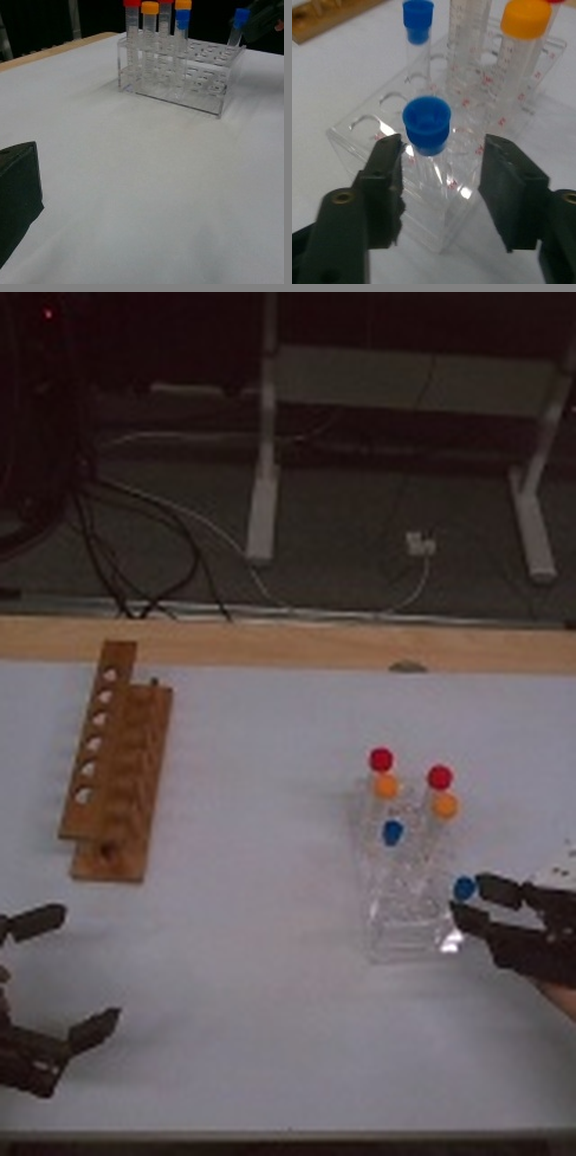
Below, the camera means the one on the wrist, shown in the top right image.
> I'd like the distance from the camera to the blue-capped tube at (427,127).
It's roughly 0.077 metres from the lens.
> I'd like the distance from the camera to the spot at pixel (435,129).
It's roughly 0.074 metres from the lens.
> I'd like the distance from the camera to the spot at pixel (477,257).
It's roughly 0.171 metres from the lens.
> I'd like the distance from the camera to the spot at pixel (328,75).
It's roughly 0.280 metres from the lens.
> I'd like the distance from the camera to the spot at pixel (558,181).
It's roughly 0.204 metres from the lens.
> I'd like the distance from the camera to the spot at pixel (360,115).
It's roughly 0.149 metres from the lens.
